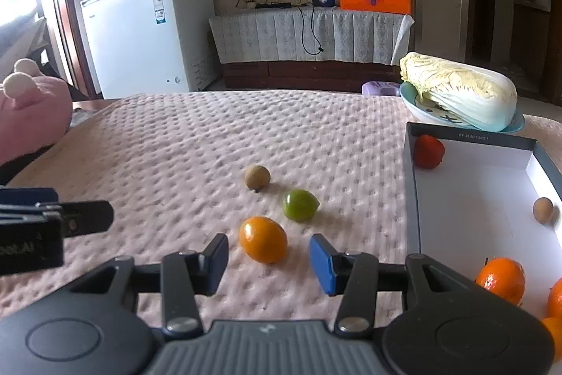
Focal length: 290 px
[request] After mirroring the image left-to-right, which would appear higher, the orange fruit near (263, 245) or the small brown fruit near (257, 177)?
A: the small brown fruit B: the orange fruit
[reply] A
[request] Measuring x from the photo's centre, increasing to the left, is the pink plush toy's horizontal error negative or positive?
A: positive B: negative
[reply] A
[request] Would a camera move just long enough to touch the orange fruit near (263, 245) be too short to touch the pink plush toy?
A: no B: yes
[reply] B
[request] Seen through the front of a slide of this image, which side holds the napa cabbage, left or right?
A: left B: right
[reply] B
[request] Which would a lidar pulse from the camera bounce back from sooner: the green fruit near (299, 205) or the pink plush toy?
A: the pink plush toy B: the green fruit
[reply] B
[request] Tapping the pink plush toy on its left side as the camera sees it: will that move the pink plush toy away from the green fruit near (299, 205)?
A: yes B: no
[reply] B
